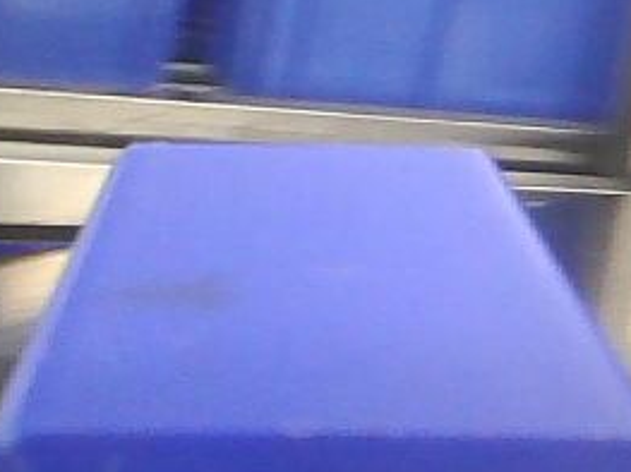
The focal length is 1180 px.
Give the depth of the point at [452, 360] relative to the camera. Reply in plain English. 8.2 cm, roughly.
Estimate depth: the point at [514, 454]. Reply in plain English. Depth: 7.2 cm.
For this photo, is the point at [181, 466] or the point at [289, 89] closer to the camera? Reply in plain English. It looks like the point at [181, 466] is nearer.
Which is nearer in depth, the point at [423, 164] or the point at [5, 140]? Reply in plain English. the point at [423, 164]
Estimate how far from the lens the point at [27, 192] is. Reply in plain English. I'd estimate 67.0 cm.
